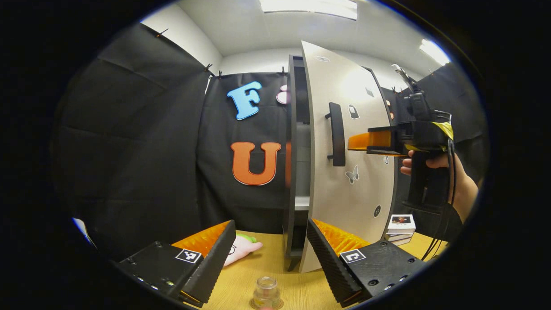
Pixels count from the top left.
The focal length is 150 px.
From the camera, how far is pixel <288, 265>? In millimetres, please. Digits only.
402
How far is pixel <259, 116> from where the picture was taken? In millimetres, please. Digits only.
918
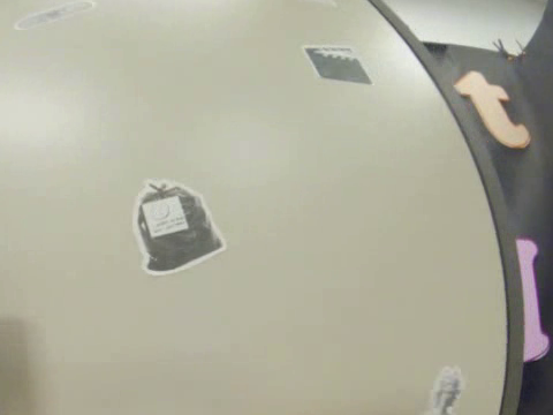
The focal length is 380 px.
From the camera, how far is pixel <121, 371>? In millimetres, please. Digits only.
141
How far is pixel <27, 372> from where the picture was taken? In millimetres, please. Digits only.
129
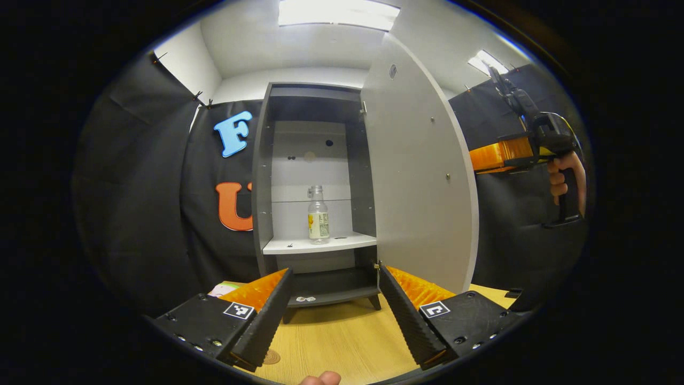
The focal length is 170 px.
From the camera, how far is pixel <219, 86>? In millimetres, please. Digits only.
1202
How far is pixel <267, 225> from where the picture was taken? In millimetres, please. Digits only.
524
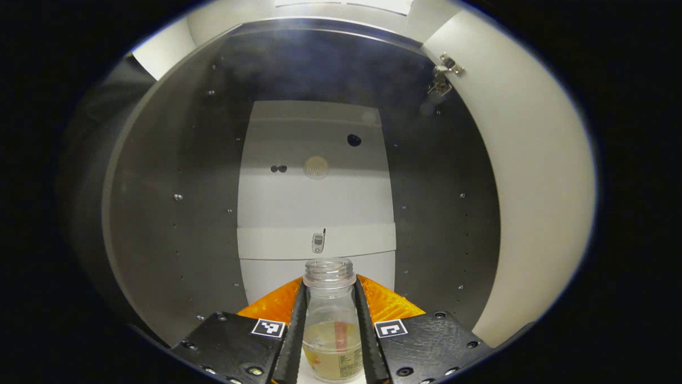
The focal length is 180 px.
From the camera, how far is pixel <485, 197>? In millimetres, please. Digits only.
164
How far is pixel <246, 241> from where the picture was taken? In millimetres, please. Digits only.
299
